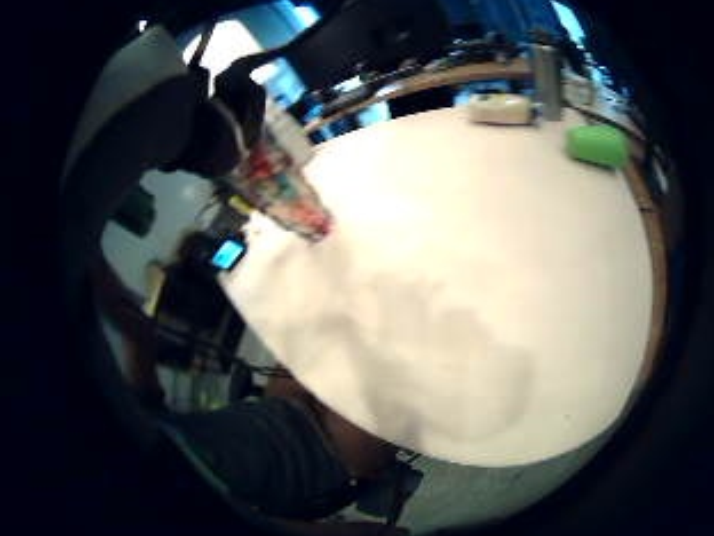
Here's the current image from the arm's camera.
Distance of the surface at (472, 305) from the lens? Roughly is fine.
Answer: 6 in
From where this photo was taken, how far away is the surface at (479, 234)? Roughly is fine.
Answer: 7 in
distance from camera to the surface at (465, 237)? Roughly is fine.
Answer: 8 in
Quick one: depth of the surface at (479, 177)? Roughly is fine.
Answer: 9 in
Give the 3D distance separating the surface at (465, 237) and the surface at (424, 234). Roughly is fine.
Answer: 2 in
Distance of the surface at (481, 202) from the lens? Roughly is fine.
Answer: 8 in
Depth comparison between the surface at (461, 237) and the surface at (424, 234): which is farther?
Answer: The surface at (424, 234)
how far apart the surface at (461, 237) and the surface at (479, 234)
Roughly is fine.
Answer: 1 in
